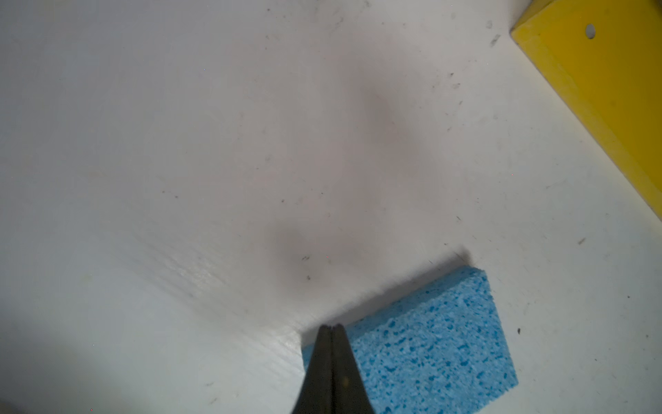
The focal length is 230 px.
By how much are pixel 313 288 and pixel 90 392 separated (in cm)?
12.1

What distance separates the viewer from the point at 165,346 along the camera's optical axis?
124 mm

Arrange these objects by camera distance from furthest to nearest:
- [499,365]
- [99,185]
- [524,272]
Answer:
[524,272] > [499,365] > [99,185]

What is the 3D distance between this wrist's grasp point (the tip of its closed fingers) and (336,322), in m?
0.052

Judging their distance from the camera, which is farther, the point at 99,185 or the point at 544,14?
the point at 544,14

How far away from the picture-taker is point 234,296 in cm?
13.1

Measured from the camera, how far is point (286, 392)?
13.7cm

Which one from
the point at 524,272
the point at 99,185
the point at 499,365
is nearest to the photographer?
the point at 99,185

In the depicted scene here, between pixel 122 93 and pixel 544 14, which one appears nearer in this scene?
pixel 122 93

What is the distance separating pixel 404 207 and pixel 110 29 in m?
0.185

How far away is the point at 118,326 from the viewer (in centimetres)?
12.0

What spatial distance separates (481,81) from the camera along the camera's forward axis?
16.2 centimetres

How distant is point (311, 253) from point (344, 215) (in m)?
0.029

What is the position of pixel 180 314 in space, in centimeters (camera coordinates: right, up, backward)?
(-8.0, -5.7, -12.5)

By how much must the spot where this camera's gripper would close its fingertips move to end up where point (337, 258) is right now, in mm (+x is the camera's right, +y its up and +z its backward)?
(5, 18, -48)

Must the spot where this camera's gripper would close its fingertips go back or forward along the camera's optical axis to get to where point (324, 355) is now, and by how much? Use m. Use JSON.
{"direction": "back", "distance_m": 0.019}

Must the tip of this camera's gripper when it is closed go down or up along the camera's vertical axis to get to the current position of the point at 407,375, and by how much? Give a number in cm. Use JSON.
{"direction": "down", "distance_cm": 4.5}

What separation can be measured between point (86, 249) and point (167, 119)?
0.073 meters

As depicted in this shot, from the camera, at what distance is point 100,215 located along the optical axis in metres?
0.118

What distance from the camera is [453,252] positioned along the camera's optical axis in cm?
15.9

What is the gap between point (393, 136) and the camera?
14.9 cm

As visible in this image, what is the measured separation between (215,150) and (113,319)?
3.80 inches

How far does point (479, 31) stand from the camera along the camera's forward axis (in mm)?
162

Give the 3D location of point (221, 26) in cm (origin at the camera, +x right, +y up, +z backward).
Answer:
(-6.0, 9.1, -12.9)

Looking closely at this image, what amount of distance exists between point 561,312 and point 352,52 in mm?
235

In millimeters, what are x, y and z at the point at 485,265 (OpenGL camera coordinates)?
(110, -42, -164)

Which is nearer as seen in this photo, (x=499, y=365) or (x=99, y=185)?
(x=99, y=185)
